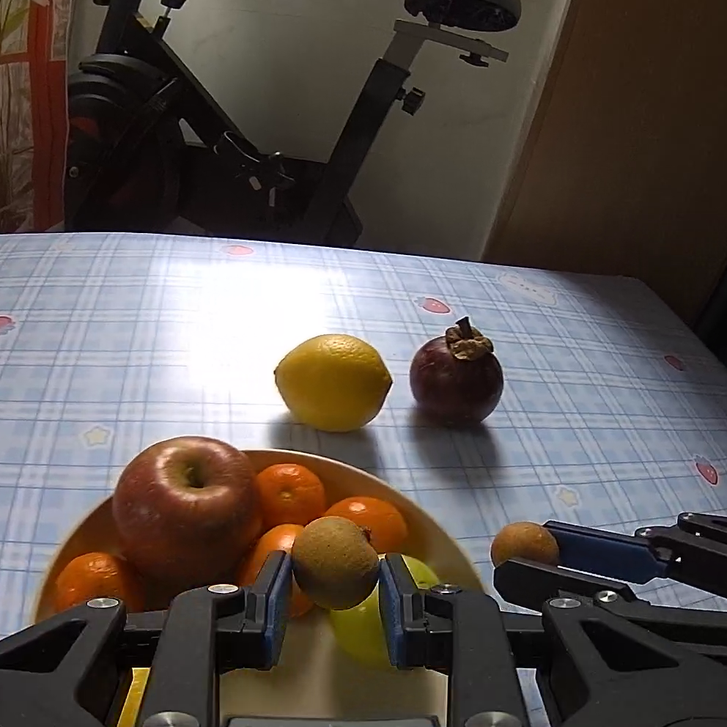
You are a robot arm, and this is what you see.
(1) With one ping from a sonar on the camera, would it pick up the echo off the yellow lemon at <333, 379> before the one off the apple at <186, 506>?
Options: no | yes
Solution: no
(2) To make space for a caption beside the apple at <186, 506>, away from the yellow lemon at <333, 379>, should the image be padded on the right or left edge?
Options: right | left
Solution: left
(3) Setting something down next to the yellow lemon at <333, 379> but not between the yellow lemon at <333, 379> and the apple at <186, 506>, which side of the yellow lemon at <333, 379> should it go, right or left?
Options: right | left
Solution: right
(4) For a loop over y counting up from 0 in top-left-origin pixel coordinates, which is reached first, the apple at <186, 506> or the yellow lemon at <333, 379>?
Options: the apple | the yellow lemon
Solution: the yellow lemon
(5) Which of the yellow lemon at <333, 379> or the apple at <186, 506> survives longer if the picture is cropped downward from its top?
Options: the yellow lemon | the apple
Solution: the apple
